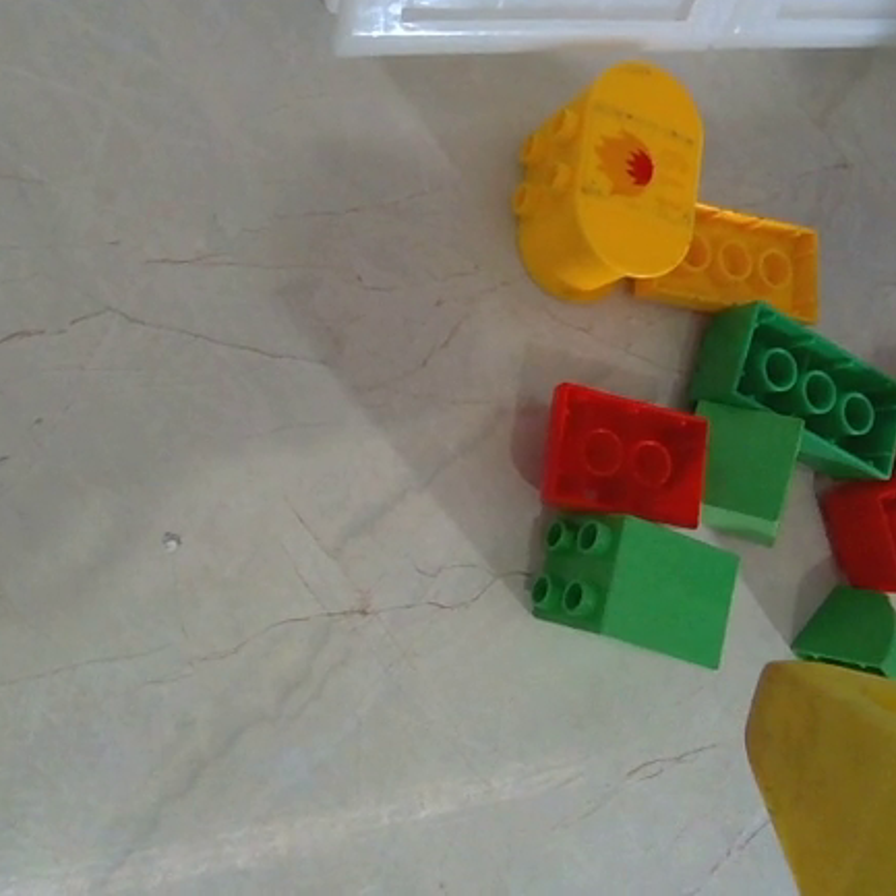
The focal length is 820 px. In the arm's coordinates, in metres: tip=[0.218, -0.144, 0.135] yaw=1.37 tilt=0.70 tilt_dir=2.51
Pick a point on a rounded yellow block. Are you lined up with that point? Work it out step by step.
Rounded yellow block: pixel (605, 197)
Spot straight below the gripper: (182, 620)
Error right in the picture ≈ 0.105 m
Error up in the picture ≈ 0.110 m
Picture right, in the arm's axes = (cos(yaw), sin(yaw)) = (cos(1.37), sin(1.37)) = (0.199, 0.980)
Picture up, in the arm's axes = (-sin(yaw), cos(yaw)) = (-0.980, 0.199)
Move = error right × picture right + error up × picture up = 0.105 × (0.199, 0.980) + 0.110 × (-0.980, 0.199) = (-0.087, 0.125) m
Goal = tip + move = (0.218, -0.144) + (-0.087, 0.125) = (0.131, -0.019) m
Distance to move = √((-0.087)² + 0.125²) = 0.152 m
Lined up (within 0.02 m)? 0.152 ≥ 0.02, so no
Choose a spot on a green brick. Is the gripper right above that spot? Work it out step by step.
Green brick: pixel (632, 580)
Spot straight below the gripper: (182, 620)
Error right in the picture ≈ 0.108 m
Error up in the picture ≈ 0.009 m
Picture right, in the arm's axes = (cos(yaw), sin(yaw)) = (cos(1.37), sin(1.37)) = (0.199, 0.980)
Picture up, in the arm's axes = (-sin(yaw), cos(yaw)) = (-0.980, 0.199)
Move = error right × picture right + error up × picture up = 0.108 × (0.199, 0.980) + 0.009 × (-0.980, 0.199) = (0.013, 0.108) m
Goal = tip + move = (0.218, -0.144) + (0.013, 0.108) = (0.231, -0.036) m
Distance to move = √(0.013² + 0.108²) = 0.109 m
Lined up (within 0.02 m)? 0.109 ≥ 0.02, so no
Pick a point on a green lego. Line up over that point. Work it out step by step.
Green lego: pixel (762, 363)
Spot straight below the gripper: (182, 620)
Error right in the picture ≈ 0.165 m
Error up in the picture ≈ 0.070 m
Picture right, in the arm's axes = (cos(yaw), sin(yaw)) = (cos(1.37), sin(1.37)) = (0.199, 0.980)
Picture up, in the arm's axes = (-sin(yaw), cos(yaw)) = (-0.980, 0.199)
Move = error right × picture right + error up × picture up = 0.165 × (0.199, 0.980) + 0.070 × (-0.980, 0.199) = (-0.036, 0.176) m
Goal = tip + move = (0.218, -0.144) + (-0.036, 0.176) = (0.182, 0.032) m
Distance to move = √((-0.036)² + 0.176²) = 0.180 m
Lined up already (within 0.02 m)? 0.180 ≥ 0.02, so no
